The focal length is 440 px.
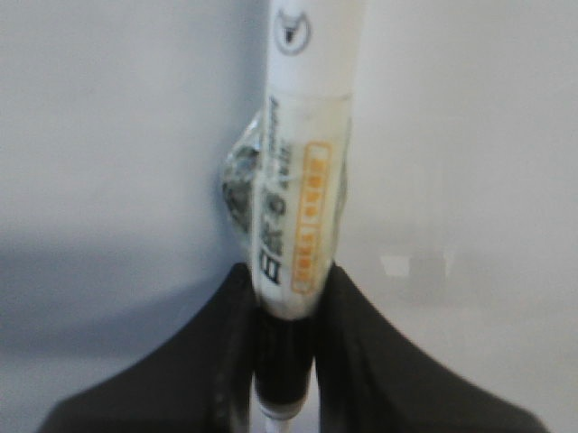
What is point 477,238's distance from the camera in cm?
12.1

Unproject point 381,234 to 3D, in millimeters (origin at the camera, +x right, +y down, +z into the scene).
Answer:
(24, 10, 118)

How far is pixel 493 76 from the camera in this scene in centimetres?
10.0

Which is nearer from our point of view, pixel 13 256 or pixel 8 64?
pixel 8 64

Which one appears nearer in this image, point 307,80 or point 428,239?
point 307,80

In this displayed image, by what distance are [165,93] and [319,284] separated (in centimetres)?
5.4

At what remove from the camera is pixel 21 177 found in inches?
3.99

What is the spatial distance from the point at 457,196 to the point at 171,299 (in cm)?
8.3

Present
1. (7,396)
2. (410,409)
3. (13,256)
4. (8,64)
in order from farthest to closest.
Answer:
(7,396) → (13,256) → (8,64) → (410,409)

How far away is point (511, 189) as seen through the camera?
115 millimetres

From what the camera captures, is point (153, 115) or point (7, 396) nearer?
point (153, 115)

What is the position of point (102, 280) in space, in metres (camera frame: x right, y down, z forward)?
(-0.050, 0.022, 0.119)

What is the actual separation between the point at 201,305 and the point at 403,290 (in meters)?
0.06

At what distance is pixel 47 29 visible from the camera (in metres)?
0.09

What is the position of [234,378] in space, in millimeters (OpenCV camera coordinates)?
(-9, 30, 74)

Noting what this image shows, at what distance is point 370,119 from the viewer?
0.340ft

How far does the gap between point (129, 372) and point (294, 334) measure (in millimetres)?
44

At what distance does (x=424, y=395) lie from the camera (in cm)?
6.5

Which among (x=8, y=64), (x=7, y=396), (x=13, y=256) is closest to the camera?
(x=8, y=64)

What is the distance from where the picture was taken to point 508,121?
0.11 m

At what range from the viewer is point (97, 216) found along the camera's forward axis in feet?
0.36

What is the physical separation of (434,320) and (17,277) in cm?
11.7

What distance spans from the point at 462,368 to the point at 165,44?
0.435ft
